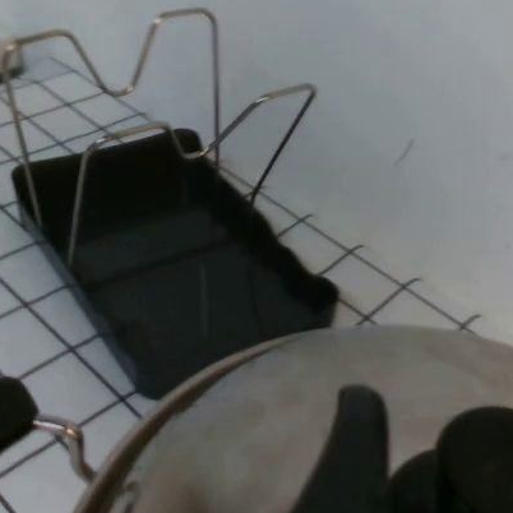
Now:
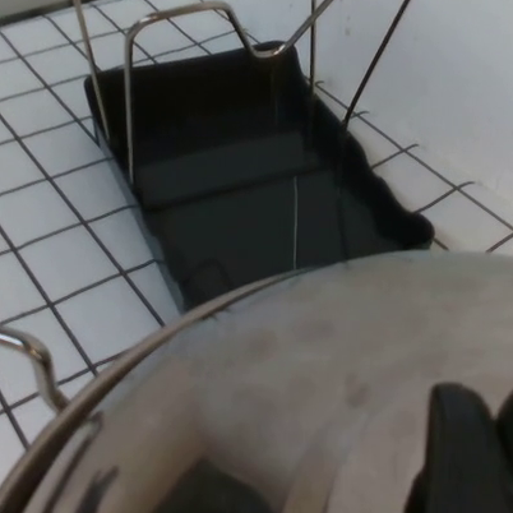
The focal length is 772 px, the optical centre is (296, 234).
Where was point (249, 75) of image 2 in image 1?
[159, 159]
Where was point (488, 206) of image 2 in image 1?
[376, 265]
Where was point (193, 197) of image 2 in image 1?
[123, 273]
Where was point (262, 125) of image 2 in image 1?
[174, 203]
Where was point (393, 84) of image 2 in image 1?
[289, 165]
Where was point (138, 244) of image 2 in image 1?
[80, 321]
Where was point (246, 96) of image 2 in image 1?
[158, 178]
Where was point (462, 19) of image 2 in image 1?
[348, 115]
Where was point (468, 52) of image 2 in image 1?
[354, 141]
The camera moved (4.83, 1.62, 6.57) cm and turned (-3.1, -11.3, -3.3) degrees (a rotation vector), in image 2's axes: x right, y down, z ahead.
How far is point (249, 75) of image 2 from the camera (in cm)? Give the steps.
Same point in image 1: (159, 159)
Lens distortion: small
Corrected for the turn = (159, 159) rotated by (3.1, 11.3, 3.3) degrees = (318, 115)
Shift in x = 318 - 249 = 69 px
Pixels from centre = 318 - 296 = 22 px
Depth = (focal length * move right - pixels from centre * move ahead) / shift = (772 * 4.83 - 22 * 6.57) / 69 = (3728.76 - 144.54) / 69 = 3584.22 / 69 = 51.9 cm
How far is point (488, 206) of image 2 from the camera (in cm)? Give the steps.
Same point in image 1: (376, 265)
Lens distortion: small
Corrected for the turn = (376, 265) rotated by (3.1, 11.3, 3.3) degrees = (534, 233)
Shift in x = 534 - 488 = 46 px
Pixels from centre = 534 - 296 = 238 px
Depth = (focal length * move right - pixels from centre * move ahead) / shift = (772 * 4.83 - 238 * 6.57) / 46 = (3728.76 - 1563.66) / 46 = 2165.1 / 46 = 47.1 cm
